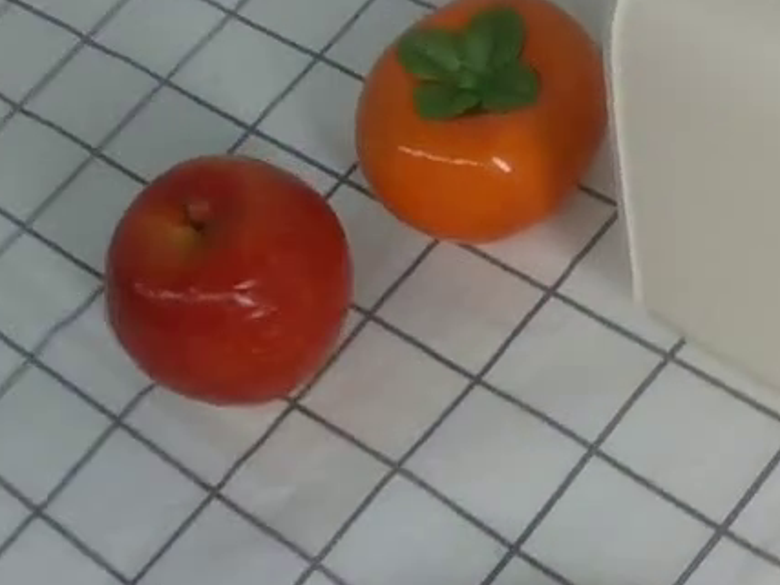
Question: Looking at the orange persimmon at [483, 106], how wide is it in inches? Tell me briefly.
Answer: I'd say 3.5 in.

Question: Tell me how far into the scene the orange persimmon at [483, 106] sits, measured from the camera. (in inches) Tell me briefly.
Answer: That's 21.0 in.

